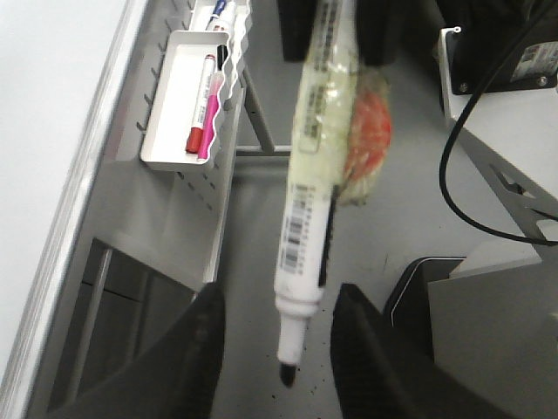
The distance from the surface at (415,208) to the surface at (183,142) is 76.4 cm.
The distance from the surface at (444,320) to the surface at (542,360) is 28.0 cm.
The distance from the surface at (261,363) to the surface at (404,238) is 46.5 cm.
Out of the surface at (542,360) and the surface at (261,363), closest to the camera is the surface at (542,360).
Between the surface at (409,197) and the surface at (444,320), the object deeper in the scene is the surface at (409,197).
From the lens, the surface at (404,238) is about 108.6 cm away.
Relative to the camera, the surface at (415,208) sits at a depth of 111.5 cm.
